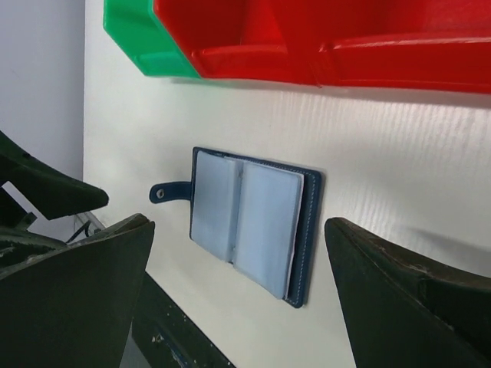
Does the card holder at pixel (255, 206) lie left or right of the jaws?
Right.
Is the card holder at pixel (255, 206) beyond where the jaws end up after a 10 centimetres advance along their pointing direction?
No.
